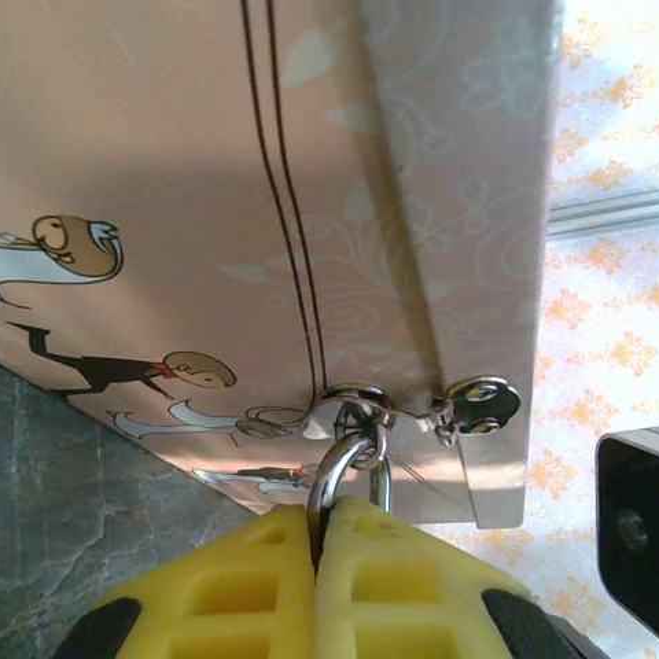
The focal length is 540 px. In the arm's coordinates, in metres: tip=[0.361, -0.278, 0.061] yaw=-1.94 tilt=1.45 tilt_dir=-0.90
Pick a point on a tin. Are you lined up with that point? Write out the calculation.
Tin: pixel (161, 179)
Going straight down, the gripper lands at: (88, 544)
Gap right in the picture ≈ -0.061 m (measured parallel to the ground, though from here the point appears right of the landing spot)
Gap up in the picture ≈ 0.021 m
Picture right, in the arm's axes = (cos(yaw), sin(yaw)) = (cos(-1.94), sin(-1.94)) = (-0.361, -0.933)
Picture up, in the arm's axes = (-sin(yaw), cos(yaw)) = (0.933, -0.361)
Move = gap right * picture right + gap up * picture up = -0.061 * (-0.361, -0.933) + 0.021 * (0.933, -0.361) = (0.042, 0.049) m
Goal = tip + move = (0.361, -0.278) + (0.042, 0.049) = (0.403, -0.229) m
Length of the move = sqrt(0.042^2 + 0.049^2) = 0.065 m
Lined up (within 0.02 m)? 0.065 >= 0.02, so no
